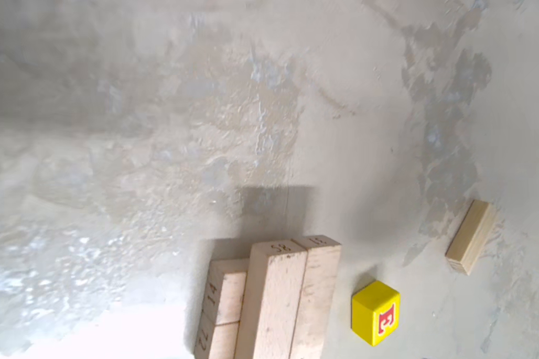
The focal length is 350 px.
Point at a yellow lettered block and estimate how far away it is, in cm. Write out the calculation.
Pixel: (375, 301)
Opposite edges: (352, 312), (399, 314)
Size in the image = √((399 − 352)² + (314 − 312)²) = 47 px
True size ≈ 3.4 cm
Depth = focal length × true size / size in the image = 350 × 3.4 / 47 = 25.3 cm
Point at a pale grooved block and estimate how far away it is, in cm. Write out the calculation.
Pixel: (278, 259)
Opposite edges: (241, 310), (295, 320)
Size in the image = √((295 − 241)² + (320 − 310)²) = 55 px
True size ≈ 2.7 cm
Depth = focal length × true size / size in the image = 350 × 2.7 / 55 = 17.2 cm
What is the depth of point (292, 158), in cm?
19.3
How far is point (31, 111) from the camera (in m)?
0.123
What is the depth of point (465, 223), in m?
0.324
